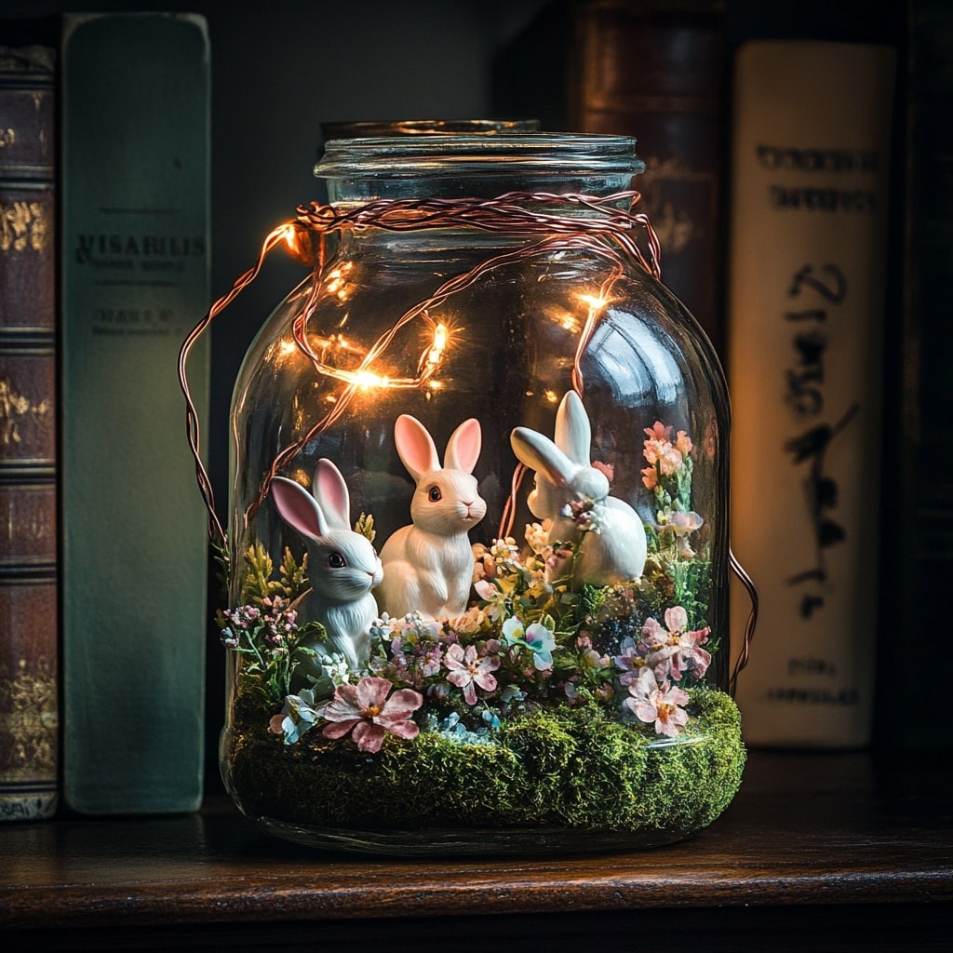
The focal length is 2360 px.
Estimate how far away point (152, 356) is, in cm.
67.3
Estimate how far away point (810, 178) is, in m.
0.728
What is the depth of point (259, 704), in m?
0.631
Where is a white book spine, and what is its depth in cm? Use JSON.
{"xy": [808, 380], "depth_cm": 73.2}
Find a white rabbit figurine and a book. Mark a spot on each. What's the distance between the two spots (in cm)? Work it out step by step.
White rabbit figurine: at (332, 561), depth ≈ 61.6 cm
Book: at (134, 412), depth ≈ 67.4 cm
Difference across the image ≈ 7.2 cm
Depth difference = 67.4 − 61.6 = 5.8 cm
Distance = √(difference across the image² + depth difference²) = √(7.2² + 5.8²) = 9.2 cm
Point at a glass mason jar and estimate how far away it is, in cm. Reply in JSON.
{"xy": [477, 516], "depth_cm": 63.3}
